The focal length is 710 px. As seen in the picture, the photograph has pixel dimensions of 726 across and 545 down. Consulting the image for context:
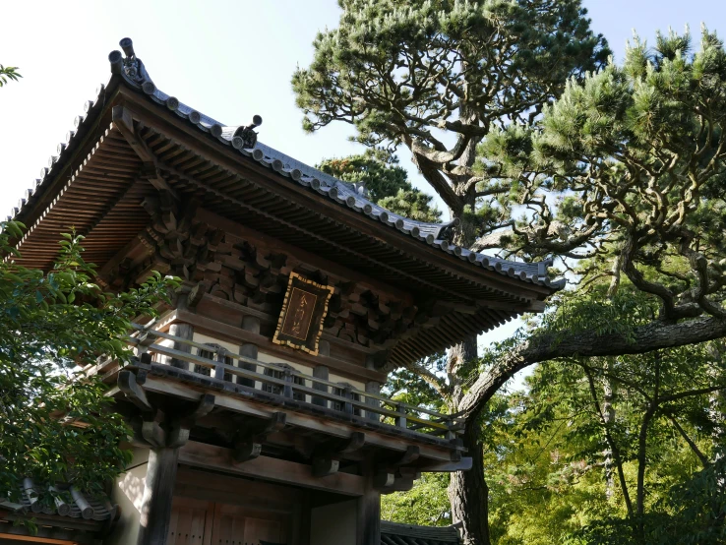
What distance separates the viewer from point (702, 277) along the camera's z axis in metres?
11.2

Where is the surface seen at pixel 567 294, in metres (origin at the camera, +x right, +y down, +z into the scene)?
(4.77, 0.52, 16.69)

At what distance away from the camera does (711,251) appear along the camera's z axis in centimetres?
1568

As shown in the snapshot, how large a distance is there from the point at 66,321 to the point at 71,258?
1.87 feet

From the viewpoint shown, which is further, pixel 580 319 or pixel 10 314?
pixel 580 319

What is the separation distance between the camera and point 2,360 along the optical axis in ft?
18.7

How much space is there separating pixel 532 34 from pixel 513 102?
1826 mm

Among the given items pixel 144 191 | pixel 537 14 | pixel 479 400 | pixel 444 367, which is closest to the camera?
pixel 144 191

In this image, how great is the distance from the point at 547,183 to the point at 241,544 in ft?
30.2

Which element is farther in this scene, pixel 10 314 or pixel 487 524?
pixel 487 524

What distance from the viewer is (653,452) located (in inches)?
613

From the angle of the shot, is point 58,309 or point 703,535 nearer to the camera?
point 58,309

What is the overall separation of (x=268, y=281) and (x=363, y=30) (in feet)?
25.6

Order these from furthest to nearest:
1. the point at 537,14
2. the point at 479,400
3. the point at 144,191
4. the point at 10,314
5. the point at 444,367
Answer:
the point at 444,367
the point at 537,14
the point at 479,400
the point at 144,191
the point at 10,314

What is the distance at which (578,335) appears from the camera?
1259 cm

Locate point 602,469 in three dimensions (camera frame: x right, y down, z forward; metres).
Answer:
(6.46, 5.32, 19.27)

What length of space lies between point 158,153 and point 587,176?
6.99 meters

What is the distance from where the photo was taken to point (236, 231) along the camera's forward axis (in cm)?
945

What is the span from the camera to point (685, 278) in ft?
52.3

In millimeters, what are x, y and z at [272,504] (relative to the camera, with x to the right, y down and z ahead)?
(-1337, 3403, 10500)

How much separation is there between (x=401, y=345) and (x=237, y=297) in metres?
4.02

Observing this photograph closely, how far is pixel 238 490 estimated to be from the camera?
397 inches

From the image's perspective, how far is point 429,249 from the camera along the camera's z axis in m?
10.0
